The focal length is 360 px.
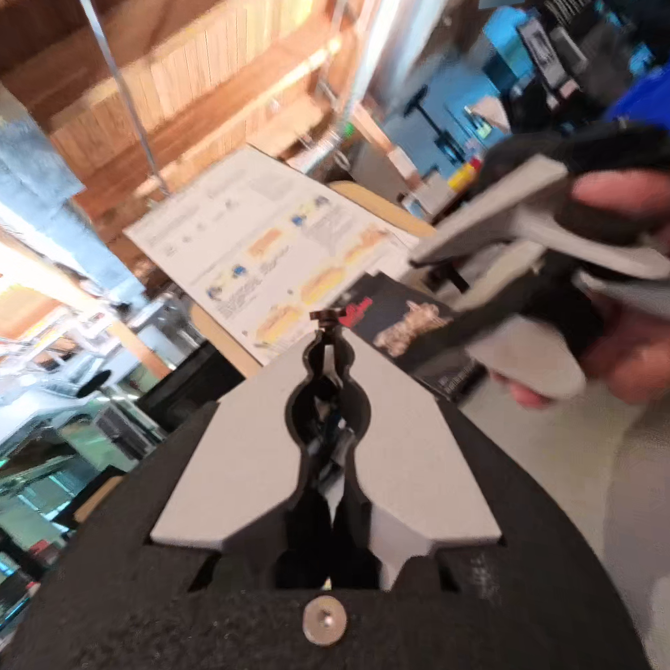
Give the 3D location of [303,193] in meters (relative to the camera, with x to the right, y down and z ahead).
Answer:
(-0.056, -0.228, 0.630)

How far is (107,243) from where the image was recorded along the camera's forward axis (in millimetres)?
4883

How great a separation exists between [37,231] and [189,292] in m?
2.791

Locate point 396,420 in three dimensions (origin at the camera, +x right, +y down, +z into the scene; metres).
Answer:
(0.015, 0.022, 0.089)

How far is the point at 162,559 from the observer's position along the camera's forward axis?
57 mm

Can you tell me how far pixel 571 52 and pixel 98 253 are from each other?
159.79 inches

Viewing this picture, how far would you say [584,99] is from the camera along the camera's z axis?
3088 mm

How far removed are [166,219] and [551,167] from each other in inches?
26.00

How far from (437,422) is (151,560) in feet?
0.219

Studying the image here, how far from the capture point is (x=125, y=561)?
0.056 m

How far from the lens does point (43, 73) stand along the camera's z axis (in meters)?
2.692

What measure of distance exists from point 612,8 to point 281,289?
7.336 feet

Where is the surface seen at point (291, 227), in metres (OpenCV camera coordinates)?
(-0.071, -0.162, 0.592)

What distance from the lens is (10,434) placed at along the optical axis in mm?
4282

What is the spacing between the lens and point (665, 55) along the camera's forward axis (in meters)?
1.746

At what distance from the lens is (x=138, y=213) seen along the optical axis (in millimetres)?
4757

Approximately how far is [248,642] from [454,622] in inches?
1.10

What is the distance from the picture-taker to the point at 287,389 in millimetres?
100
